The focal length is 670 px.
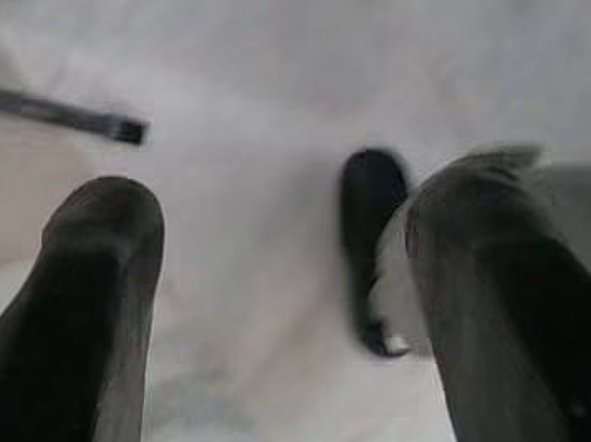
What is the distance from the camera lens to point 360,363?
652mm

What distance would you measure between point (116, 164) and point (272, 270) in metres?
0.176

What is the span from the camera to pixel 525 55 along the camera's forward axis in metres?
0.641

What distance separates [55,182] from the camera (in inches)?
23.66

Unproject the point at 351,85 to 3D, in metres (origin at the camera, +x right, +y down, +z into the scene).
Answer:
(0.052, -0.127, 0.624)

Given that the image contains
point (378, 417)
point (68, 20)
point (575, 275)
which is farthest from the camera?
point (378, 417)

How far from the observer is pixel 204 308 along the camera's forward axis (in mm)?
628

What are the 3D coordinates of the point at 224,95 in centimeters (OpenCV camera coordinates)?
(-6.6, -11.7, 61.1)

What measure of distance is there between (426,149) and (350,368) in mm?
220

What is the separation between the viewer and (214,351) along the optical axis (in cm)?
63.4

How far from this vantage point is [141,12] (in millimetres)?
593

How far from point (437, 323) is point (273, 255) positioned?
53.6 centimetres

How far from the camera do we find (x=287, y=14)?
609mm

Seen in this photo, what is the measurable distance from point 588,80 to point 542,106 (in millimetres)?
51

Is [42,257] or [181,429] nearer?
[42,257]

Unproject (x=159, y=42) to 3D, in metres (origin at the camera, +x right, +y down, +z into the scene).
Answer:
(-0.125, -0.165, 0.598)

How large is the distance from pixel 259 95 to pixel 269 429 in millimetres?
318

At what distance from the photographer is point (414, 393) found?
0.662 meters

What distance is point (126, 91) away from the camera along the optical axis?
60.0cm

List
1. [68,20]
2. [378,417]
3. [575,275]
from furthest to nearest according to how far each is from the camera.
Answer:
[378,417] → [68,20] → [575,275]

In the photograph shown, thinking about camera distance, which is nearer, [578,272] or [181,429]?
[578,272]

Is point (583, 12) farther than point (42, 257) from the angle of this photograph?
Yes

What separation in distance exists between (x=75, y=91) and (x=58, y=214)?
54.7cm
